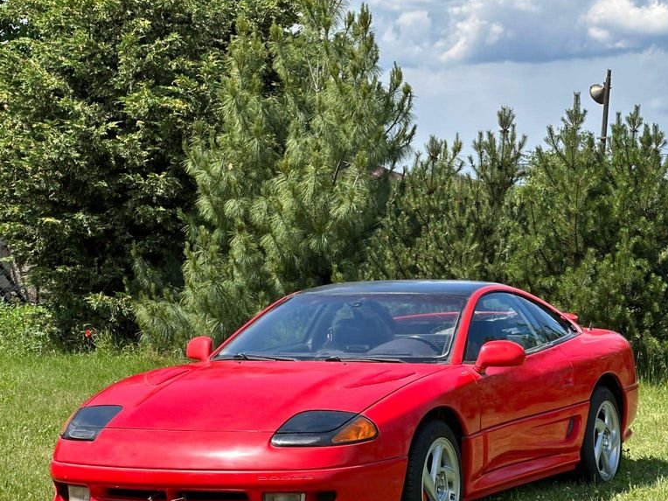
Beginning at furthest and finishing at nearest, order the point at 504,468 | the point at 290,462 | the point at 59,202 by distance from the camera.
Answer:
the point at 59,202, the point at 504,468, the point at 290,462

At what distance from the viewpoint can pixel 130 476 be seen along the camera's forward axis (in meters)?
6.21

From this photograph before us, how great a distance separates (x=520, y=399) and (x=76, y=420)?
2.59 m

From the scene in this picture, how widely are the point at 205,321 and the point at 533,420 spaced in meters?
9.42

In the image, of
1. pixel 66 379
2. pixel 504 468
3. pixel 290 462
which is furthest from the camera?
pixel 66 379

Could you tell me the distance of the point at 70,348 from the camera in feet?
65.3

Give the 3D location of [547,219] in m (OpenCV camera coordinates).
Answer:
(2.54, -0.37, 15.08)

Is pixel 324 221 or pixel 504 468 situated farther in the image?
pixel 324 221

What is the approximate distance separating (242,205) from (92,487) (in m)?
10.6

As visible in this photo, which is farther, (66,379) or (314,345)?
(66,379)

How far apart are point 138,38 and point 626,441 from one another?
11833mm

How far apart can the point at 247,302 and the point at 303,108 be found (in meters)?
2.94

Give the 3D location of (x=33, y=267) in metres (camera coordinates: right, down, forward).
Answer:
(-4.67, 0.27, 19.89)

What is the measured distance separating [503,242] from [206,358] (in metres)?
8.18

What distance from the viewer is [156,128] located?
19.1 metres

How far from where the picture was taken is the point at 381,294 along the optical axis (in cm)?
787

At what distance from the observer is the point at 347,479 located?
6.05 m

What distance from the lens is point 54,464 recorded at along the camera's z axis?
661 centimetres

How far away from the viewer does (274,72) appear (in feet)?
64.4

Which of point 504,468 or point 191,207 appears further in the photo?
point 191,207

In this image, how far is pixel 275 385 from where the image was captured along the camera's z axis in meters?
6.71

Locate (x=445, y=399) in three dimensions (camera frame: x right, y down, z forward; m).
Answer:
(0.59, 0.79, 6.70)

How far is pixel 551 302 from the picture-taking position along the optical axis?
14.8m
